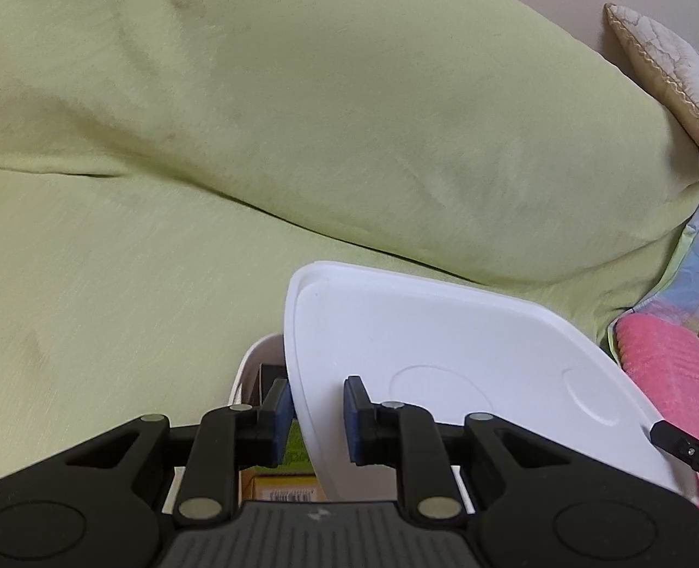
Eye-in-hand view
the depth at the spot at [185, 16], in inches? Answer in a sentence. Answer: The spot at [185, 16] sits about 16.3 inches away.
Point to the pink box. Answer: I don't see any pink box in this image.
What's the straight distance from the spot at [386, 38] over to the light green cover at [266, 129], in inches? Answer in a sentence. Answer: They're about 7.8 inches apart.
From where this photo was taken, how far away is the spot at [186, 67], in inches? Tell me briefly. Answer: 17.9 inches, roughly.
